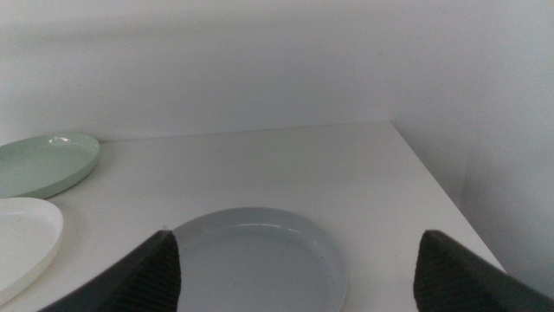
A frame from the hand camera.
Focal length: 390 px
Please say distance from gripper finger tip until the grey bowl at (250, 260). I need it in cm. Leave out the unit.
26.4
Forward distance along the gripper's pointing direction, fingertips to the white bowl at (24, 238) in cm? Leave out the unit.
26.2
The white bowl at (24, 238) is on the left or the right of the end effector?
left
